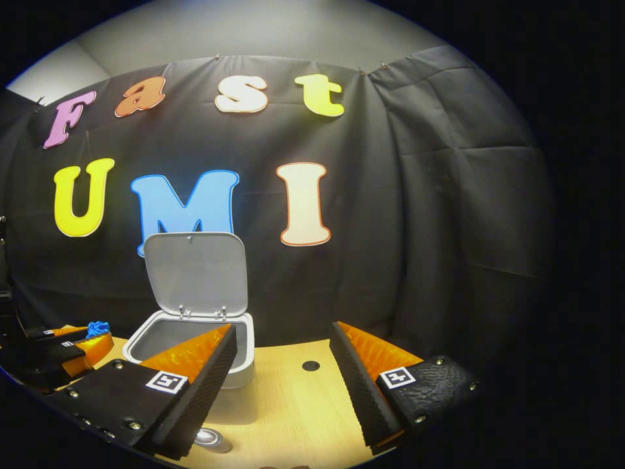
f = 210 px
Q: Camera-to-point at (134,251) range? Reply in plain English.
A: It's about 18.4 inches away.
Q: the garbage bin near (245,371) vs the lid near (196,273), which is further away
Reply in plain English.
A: Farther: the lid
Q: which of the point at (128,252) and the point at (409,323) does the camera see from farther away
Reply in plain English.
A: Probably the point at (409,323).
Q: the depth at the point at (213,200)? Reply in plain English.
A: Its depth is about 21.9 inches.
